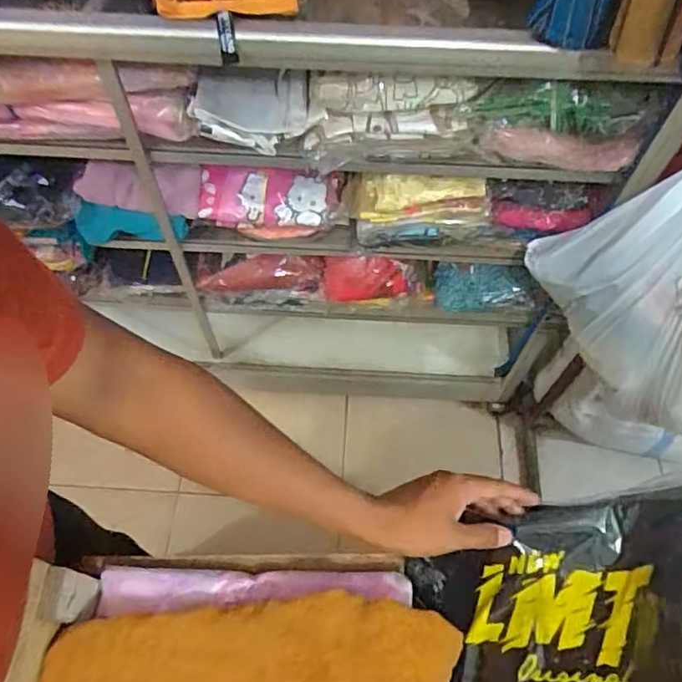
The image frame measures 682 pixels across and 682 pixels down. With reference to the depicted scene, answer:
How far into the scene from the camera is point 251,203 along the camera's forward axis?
98.7 centimetres

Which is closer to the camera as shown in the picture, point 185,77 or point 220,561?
point 220,561

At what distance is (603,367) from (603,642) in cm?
51.5

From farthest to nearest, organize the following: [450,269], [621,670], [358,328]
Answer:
[358,328]
[450,269]
[621,670]

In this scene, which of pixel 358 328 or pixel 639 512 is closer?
pixel 639 512

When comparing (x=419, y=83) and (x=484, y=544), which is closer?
(x=484, y=544)

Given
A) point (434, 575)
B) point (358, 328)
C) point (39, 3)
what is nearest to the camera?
point (434, 575)

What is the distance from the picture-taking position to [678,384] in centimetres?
83.4

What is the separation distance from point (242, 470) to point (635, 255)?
63.7cm

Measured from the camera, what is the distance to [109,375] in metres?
0.423

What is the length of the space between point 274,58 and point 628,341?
0.635 meters

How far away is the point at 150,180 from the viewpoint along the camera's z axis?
0.937 meters

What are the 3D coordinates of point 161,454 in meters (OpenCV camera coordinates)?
(-0.140, 0.088, 0.464)

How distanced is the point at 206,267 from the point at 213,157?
29.9 cm

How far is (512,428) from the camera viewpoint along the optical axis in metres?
1.518

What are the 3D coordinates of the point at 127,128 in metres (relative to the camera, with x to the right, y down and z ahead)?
(-0.297, -0.296, 0.820)

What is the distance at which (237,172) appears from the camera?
0.987m

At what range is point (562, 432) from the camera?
4.863ft

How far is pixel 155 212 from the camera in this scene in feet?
3.188

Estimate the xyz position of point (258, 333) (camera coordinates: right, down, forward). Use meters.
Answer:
(-0.195, -0.019, 1.401)

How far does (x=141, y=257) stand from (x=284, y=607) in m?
0.755

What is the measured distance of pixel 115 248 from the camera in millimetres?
1076

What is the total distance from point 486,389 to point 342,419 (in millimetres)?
360
